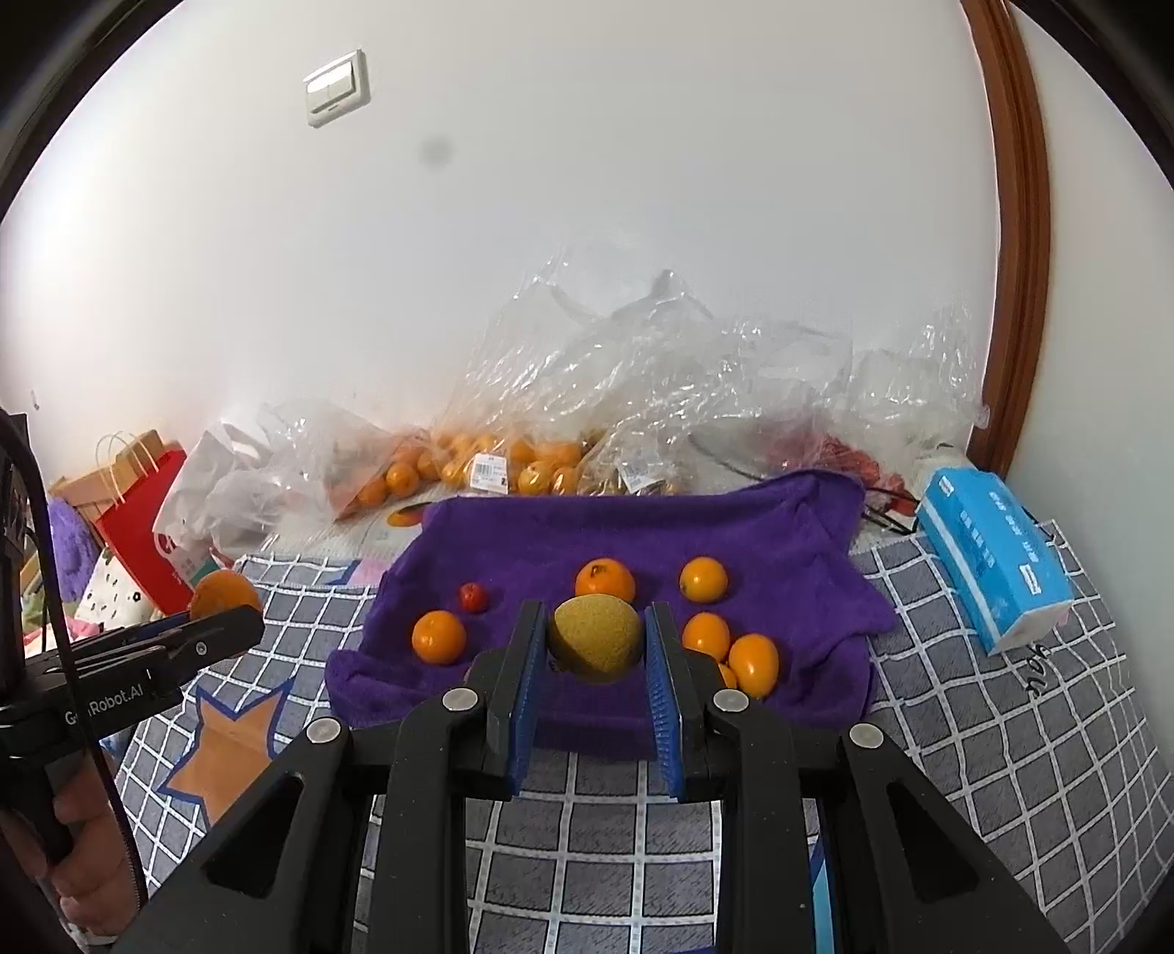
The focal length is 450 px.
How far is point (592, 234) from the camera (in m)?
0.406
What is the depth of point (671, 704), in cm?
7.7
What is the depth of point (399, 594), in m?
0.327
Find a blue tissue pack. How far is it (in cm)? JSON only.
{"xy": [984, 525], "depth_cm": 25.0}
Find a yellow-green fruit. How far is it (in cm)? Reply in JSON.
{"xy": [596, 634], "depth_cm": 11.1}
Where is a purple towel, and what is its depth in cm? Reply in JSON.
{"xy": [780, 538], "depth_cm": 33.5}
